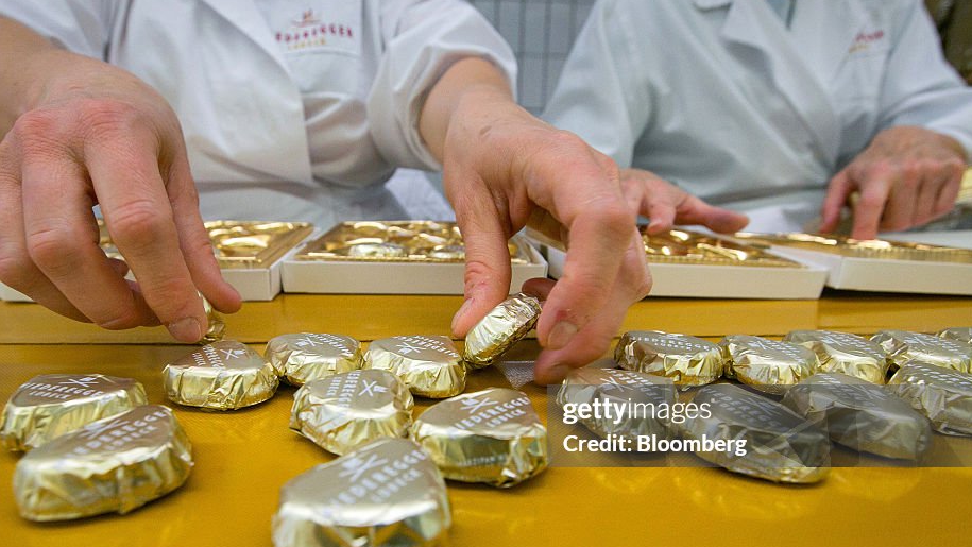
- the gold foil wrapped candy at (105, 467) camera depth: 21 cm
